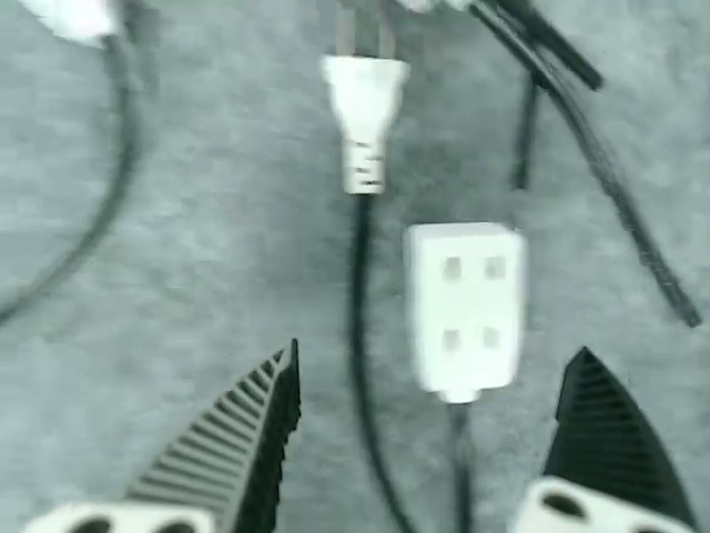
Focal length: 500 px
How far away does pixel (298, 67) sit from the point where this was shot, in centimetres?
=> 14.0 cm or so.
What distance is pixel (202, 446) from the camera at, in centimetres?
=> I'd say 8.9 cm.
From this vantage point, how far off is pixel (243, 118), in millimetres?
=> Maybe 144 mm.
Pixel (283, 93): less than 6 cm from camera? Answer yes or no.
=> no
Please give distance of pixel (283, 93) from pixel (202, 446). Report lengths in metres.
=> The distance is about 0.096 m.
